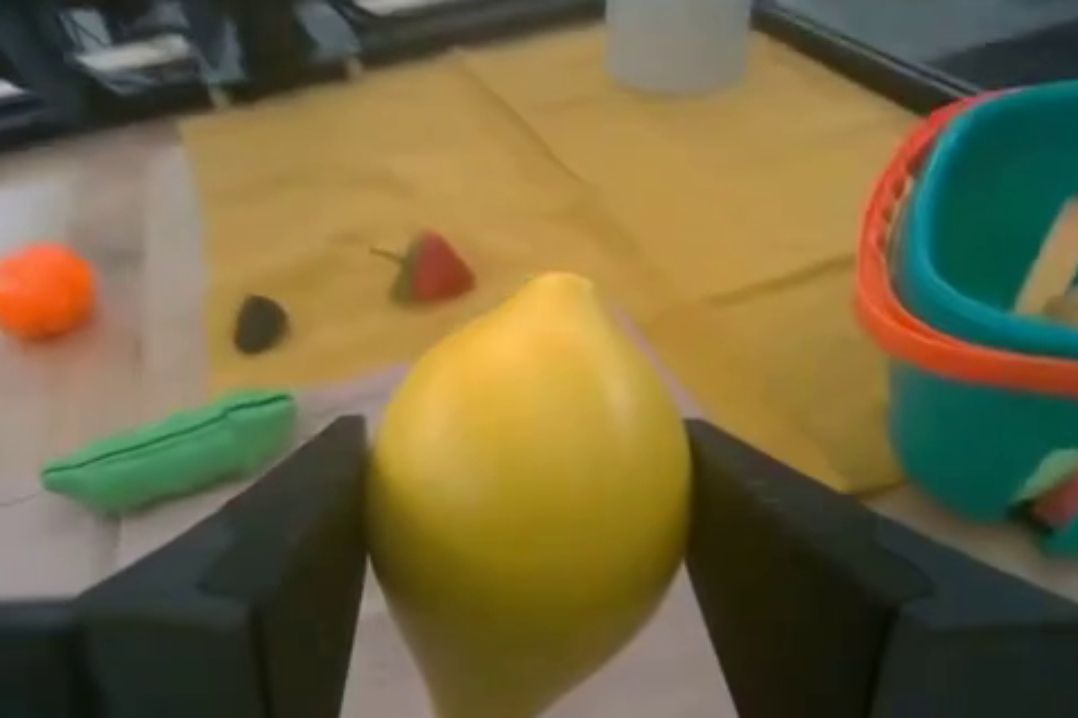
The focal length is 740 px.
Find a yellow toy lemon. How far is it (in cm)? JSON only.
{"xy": [529, 486], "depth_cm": 8.3}
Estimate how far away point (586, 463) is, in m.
0.08
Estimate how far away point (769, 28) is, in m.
0.57
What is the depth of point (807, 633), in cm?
6.9
